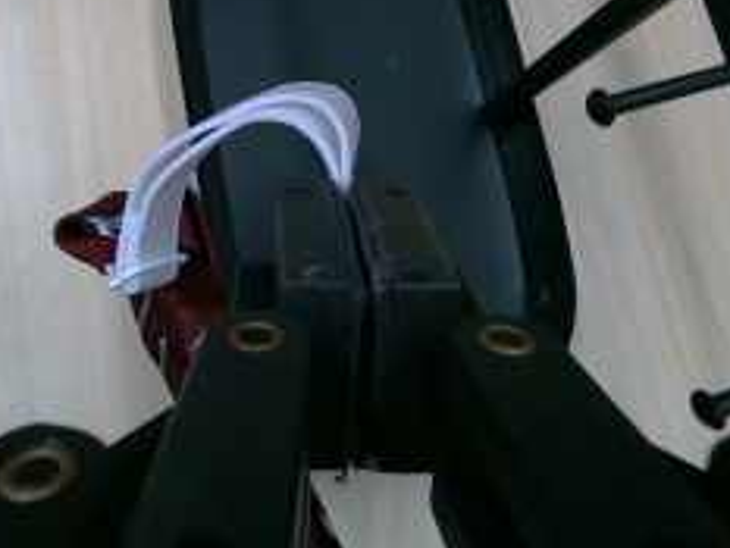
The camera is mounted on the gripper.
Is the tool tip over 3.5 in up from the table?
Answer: yes
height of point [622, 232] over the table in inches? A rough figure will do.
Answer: 0 in
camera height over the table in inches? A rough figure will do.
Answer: 13 in
